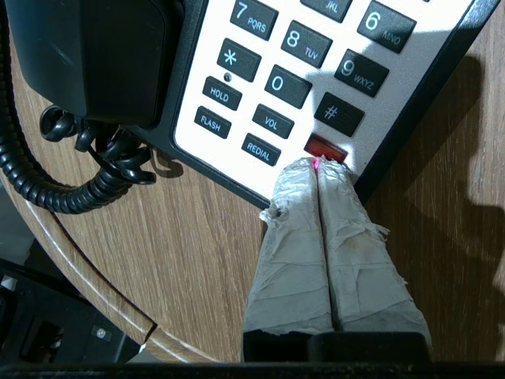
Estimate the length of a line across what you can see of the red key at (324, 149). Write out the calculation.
Physical size ≈ 1.4 cm
Opposite edges: (307, 141), (344, 159)
Size in the image = √((344 - 307)² + (159 - 141)²) = 41 px
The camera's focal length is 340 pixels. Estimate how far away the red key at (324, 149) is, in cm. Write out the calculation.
Distance from the camera = focal length · physical size / size in the image = 340 · 1.4 / 41 = 11.6 cm
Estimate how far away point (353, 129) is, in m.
0.113
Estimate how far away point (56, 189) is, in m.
0.201
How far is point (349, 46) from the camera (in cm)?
10.2
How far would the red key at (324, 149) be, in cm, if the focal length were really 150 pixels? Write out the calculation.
Distance from the camera = focal length · physical size / size in the image = 150 · 1.4 / 41 = 5.1 cm
